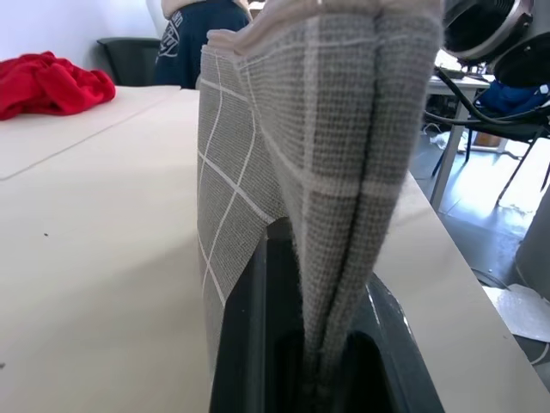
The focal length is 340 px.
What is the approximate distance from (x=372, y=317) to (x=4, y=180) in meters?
0.348

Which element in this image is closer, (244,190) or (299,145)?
(299,145)

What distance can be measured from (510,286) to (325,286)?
4.590 feet

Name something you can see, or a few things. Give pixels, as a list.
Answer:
- plaid fabric (326, 129)

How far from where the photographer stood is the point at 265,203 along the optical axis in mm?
99

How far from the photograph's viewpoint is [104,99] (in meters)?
0.564

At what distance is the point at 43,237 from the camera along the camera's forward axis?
0.211 m

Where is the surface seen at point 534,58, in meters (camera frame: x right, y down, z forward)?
(0.201, -0.116, 0.259)

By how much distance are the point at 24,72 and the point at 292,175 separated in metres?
0.586

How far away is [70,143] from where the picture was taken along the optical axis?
378 mm

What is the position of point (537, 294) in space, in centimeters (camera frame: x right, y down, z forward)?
(87.3, 28.9, 111.3)

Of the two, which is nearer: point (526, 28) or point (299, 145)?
point (299, 145)

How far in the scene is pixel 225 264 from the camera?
0.113 m

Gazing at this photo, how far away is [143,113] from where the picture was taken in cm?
51.2

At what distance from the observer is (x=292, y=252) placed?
70mm

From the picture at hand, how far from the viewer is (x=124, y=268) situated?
18.5cm

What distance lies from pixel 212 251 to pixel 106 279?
3.41 inches

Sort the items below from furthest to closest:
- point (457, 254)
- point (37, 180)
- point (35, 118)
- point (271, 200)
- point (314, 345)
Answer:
point (35, 118)
point (37, 180)
point (457, 254)
point (271, 200)
point (314, 345)
